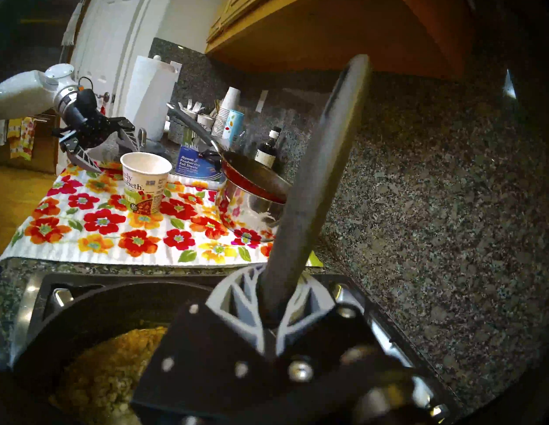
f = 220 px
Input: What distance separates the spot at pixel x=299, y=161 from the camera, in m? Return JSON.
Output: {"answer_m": 0.719}
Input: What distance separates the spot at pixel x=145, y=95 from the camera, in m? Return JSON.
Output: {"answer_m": 0.628}
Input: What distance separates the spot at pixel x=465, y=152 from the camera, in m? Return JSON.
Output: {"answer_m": 0.317}
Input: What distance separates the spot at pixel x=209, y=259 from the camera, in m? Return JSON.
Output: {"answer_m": 0.348}
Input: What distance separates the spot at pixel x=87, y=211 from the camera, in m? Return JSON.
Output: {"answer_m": 0.319}
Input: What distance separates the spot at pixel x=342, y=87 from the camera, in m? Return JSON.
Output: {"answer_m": 0.076}
